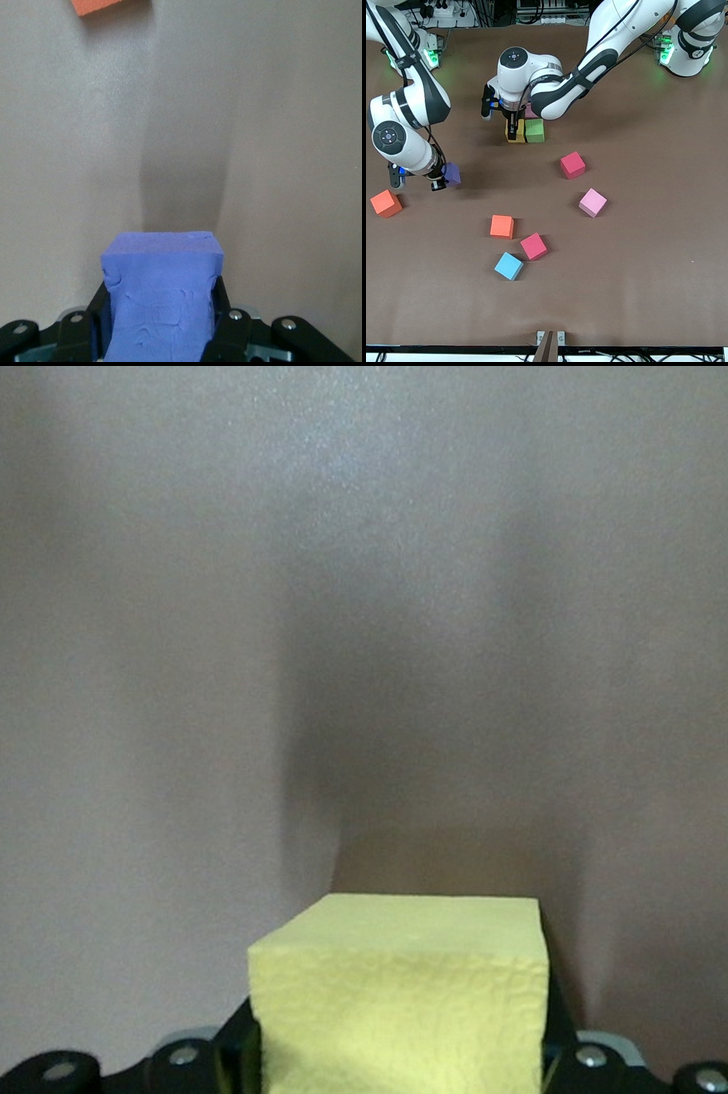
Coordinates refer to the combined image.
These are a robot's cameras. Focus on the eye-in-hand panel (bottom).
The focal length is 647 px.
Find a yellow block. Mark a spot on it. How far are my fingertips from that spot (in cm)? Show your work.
Where the fingertips would meet: at (411, 1015), depth ≈ 16.4 cm
Yellow block: at (403, 1033), depth ≈ 12.0 cm
Ahead = object depth - fingertip depth = 12.0 - 16.4 = -4.4 cm
Right of the fingertips ≈ 0.1 cm
Down from the fingertips ≈ -1.4 cm
Total distance = √(ahead² + right² + down²) = √((-4.4)² + 0.1² + (-1.4)²) = 4.6 cm
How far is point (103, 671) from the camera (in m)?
0.190
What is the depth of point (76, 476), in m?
0.190
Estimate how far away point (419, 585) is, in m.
0.183
